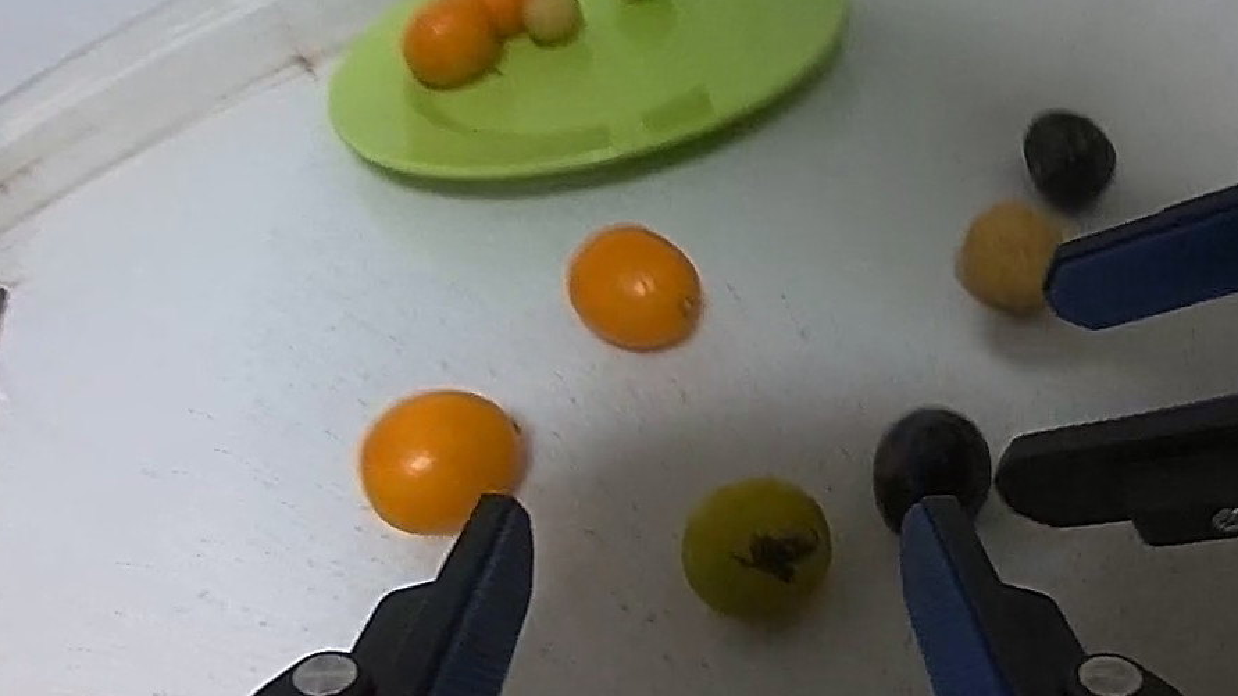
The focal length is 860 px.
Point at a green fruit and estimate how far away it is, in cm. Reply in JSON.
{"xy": [760, 541], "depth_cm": 15.4}
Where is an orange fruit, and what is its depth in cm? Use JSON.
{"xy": [435, 453], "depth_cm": 17.6}
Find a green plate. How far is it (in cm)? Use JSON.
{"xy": [752, 7], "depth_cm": 34.9}
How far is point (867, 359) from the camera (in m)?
0.215
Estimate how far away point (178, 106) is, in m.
0.373
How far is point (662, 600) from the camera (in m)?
0.174
